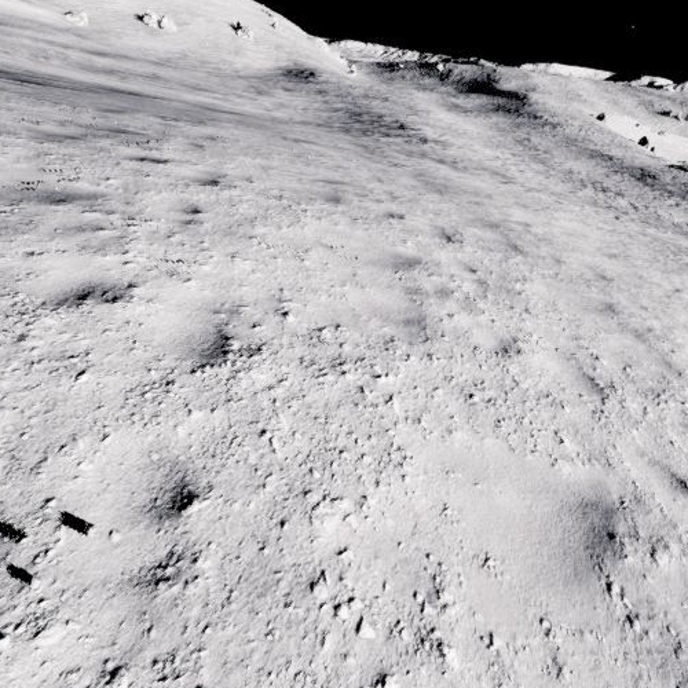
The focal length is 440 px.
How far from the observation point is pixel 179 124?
10724 millimetres

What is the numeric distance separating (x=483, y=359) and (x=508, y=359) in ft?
1.30

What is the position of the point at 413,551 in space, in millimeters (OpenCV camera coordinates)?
(406, 1196, 2524)

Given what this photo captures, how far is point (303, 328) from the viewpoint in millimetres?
4086

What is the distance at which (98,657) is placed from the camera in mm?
1765

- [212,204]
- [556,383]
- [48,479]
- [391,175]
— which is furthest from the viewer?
[391,175]

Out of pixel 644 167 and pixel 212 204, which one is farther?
pixel 644 167

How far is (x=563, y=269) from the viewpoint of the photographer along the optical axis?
9.21 meters

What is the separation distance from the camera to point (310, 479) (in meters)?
2.73

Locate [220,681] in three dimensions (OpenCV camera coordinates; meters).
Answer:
(-0.49, 1.37, 1.80)

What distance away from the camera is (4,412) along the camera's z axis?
2.53 meters

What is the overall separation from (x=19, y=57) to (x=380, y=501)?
122 feet

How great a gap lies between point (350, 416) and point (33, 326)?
229 cm

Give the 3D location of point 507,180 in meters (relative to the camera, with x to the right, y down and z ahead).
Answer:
(9.98, -9.93, 26.46)

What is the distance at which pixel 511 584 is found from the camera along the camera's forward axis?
2523mm

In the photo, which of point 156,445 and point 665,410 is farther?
point 665,410

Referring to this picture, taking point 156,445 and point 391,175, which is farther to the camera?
point 391,175

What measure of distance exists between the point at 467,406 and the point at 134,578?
2761 mm

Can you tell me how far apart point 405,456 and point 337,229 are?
4.23 metres

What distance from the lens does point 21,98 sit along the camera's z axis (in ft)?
27.9

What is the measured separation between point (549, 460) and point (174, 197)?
5.25m

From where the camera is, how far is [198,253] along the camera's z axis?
4.66 metres

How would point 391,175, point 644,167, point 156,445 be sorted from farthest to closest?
point 644,167, point 391,175, point 156,445
